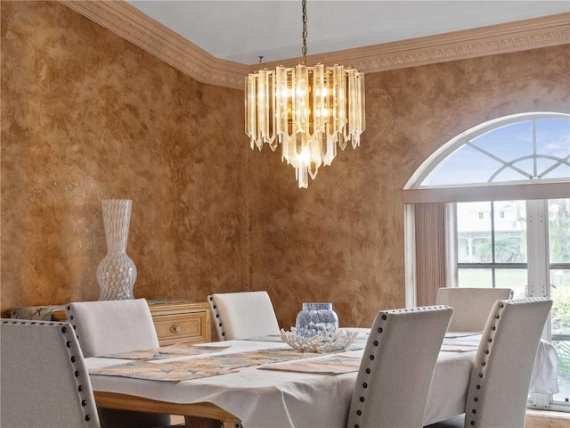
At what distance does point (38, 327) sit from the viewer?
84.9 inches

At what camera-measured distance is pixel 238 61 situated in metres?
6.28

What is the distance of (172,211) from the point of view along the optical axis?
229 inches

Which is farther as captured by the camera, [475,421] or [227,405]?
[475,421]

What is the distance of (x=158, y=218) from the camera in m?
5.69

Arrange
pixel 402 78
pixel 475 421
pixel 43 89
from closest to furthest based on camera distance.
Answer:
pixel 475 421 < pixel 43 89 < pixel 402 78

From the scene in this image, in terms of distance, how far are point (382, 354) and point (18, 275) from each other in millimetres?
2868

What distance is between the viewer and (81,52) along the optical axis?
5098 mm

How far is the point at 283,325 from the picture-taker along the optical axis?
6.19 m

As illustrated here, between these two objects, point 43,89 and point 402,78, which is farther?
point 402,78

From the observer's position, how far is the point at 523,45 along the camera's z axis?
17.2 feet

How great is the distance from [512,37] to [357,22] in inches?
42.7

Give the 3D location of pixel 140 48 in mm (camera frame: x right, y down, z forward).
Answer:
(-1072, -1224, 5570)

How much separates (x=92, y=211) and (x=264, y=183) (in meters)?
1.71

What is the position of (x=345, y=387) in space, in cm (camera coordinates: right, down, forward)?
(20, 59, 254)

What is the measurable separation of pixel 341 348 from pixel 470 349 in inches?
21.9

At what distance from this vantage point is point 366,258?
230 inches

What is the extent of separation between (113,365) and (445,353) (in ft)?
4.40

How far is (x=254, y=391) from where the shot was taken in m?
2.25

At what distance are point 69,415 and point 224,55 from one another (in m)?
4.32

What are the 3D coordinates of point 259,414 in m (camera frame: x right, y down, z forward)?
(-0.08, 0.59, 2.23)

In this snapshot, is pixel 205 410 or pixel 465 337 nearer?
pixel 205 410

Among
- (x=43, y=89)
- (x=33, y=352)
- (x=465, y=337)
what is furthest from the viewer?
(x=43, y=89)
